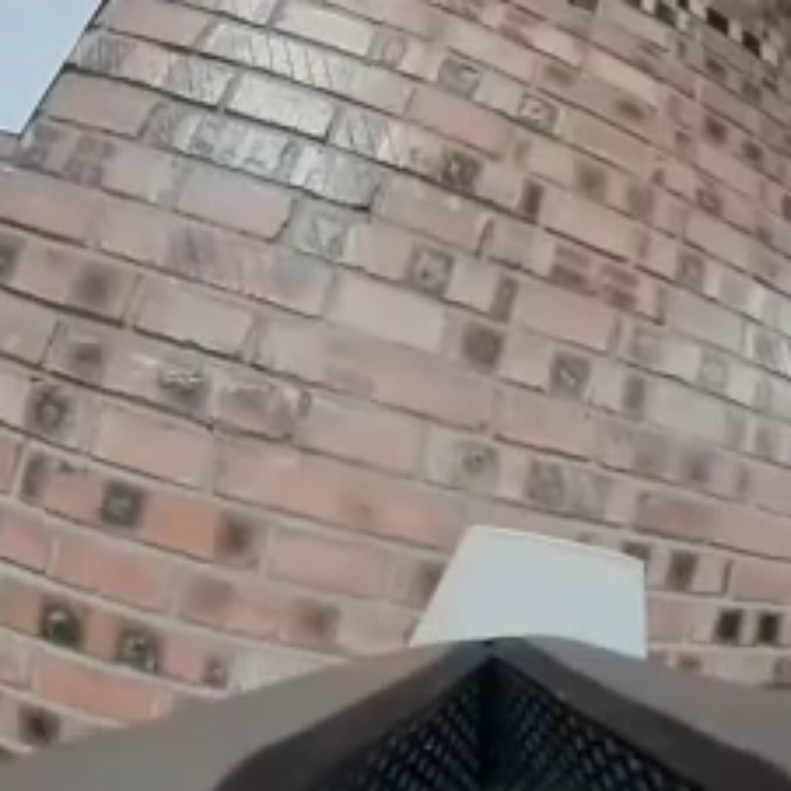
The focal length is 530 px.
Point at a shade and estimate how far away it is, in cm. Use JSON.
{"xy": [537, 589], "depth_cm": 33.6}
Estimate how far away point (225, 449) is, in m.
0.444
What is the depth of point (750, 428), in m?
0.618
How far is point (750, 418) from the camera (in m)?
0.620
